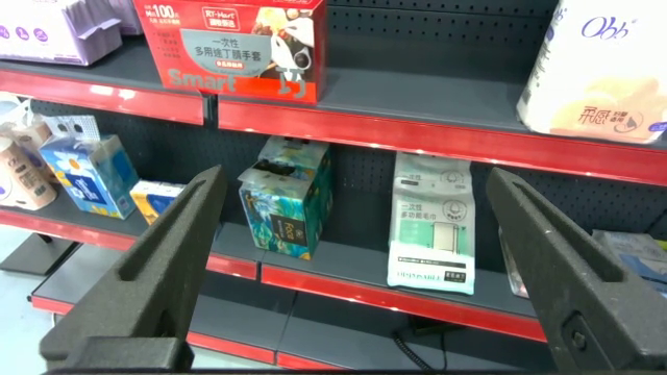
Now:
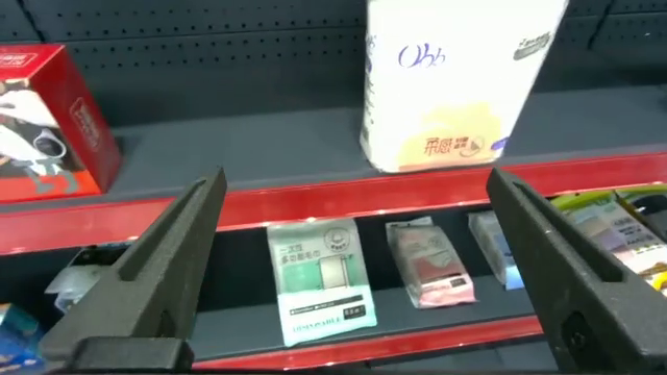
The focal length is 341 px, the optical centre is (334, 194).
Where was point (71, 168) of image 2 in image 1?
[306, 78]
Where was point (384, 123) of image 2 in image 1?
[549, 87]
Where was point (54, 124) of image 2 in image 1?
[312, 45]
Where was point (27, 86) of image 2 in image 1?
[310, 16]
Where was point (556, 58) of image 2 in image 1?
out of view
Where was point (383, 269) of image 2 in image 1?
[489, 249]
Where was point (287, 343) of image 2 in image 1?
[389, 282]
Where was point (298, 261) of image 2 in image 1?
[415, 219]
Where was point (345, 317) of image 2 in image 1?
[445, 278]
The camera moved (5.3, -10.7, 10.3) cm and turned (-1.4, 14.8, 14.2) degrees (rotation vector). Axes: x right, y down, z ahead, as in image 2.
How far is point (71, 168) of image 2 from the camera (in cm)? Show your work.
Match in image 1: (306, 78)
Lens distortion: small
Corrected for the turn = (306, 78) rotated by (1.4, -14.8, -14.2) degrees = (182, 83)
Shift in x = 182 - 71 = 111 px
Pixels from centre = 182 - 334 = -152 px
Depth = (focal length * move right - pixels from centre * move ahead) / shift = (341 * 5.3 - (-152) * 10.3) / 111 = (1807.3 - (-1565.6)) / 111 = 3372.9 / 111 = 30.4 cm
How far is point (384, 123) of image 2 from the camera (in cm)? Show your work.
Match in image 1: (549, 87)
Lens distortion: small
Corrected for the turn = (549, 87) rotated by (1.4, -14.8, -14.2) degrees = (414, 55)
Shift in y = 55 - 123 = -68 px
Pixels from centre = 55 - 194 = -139 px
Depth = (focal length * move down - pixels from centre * move ahead) / shift = (341 * (-10.7) - (-139) * 10.3) / (-68) = (-3648.7 - (-1431.7)) / (-68) = -2217 / (-68) = 32.6 cm
